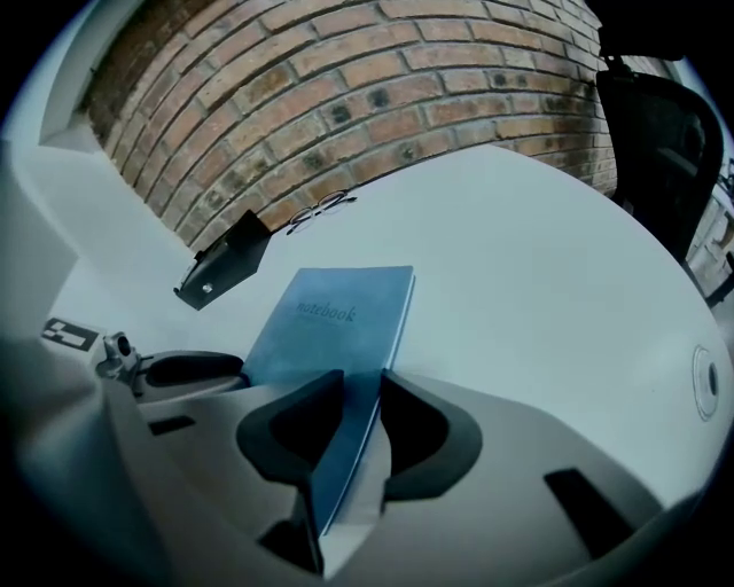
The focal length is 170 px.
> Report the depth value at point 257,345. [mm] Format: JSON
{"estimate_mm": 158}
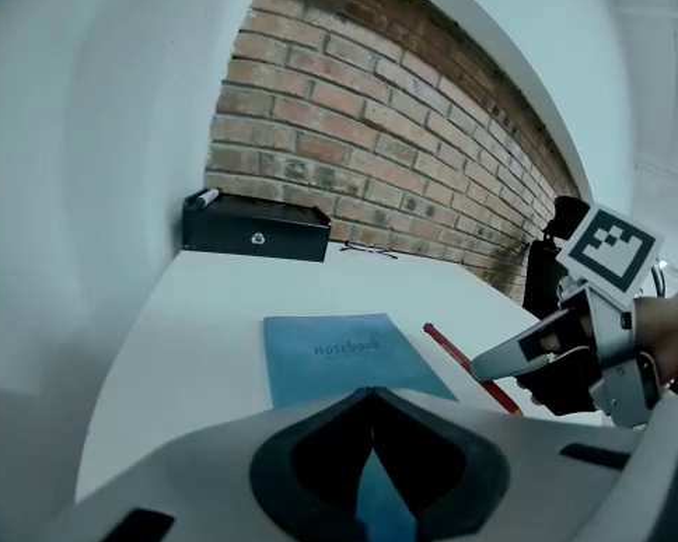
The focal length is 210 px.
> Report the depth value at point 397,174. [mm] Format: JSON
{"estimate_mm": 516}
